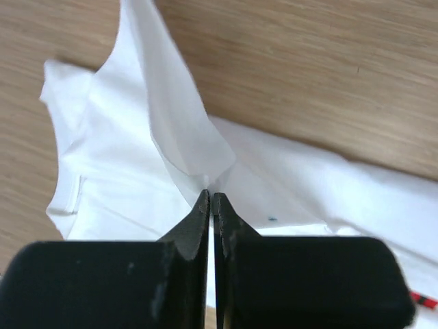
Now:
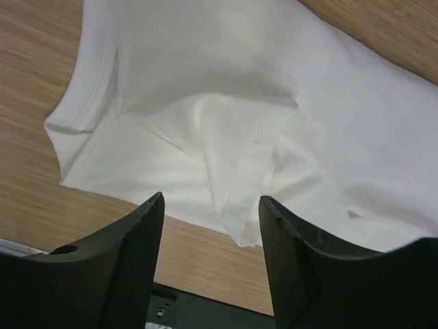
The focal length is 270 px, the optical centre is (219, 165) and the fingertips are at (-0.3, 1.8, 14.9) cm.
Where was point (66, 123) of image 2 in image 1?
[61, 207]
